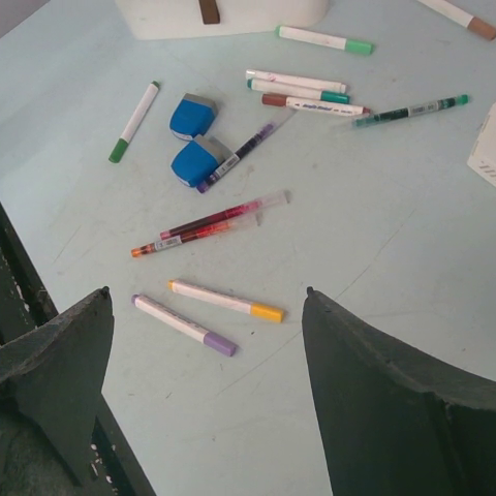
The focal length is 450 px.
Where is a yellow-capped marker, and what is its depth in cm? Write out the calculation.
Pixel: (223, 301)
Endpoints: (168, 285), (284, 317)
Size in pixels = sqrt((284 - 168)^2 + (317 - 285)^2) = 120 px
True size ≈ 12.4 cm
Distance = focal length * true size / size in pixels = 450 * 12.4 / 120 = 46.5 cm
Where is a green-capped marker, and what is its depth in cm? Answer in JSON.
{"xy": [133, 120], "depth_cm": 56.5}
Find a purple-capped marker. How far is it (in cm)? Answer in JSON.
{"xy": [184, 324], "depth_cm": 44.2}
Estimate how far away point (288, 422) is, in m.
0.392
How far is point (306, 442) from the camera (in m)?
0.382
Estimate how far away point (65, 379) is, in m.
0.099
